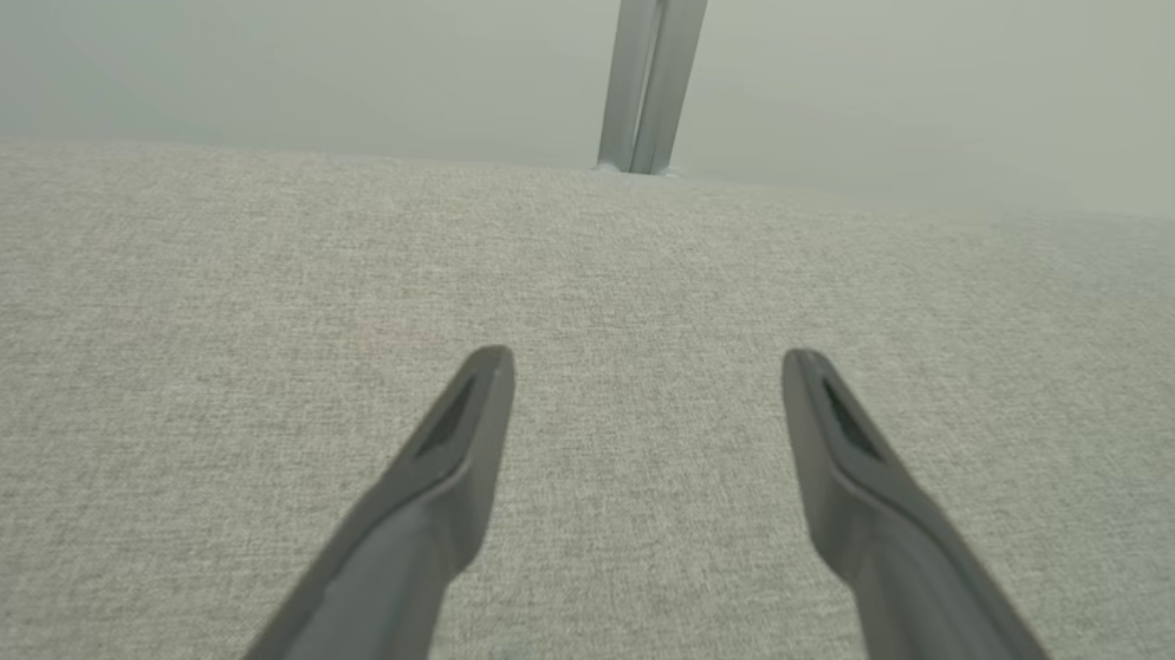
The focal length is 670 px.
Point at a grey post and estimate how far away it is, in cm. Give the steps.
Pixel: (661, 9)
Edges: (620, 3), (704, 17)
Apparent span = √((704 − 620)² + (17 − 3)²) = 85 px
Physical span ≈ 7.6 cm
Depth = focal length × physical span / apparent span = 670 × 7.6 / 85 = 59.9 cm
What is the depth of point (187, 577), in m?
0.146
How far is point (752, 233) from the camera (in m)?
0.324
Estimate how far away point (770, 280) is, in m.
0.284
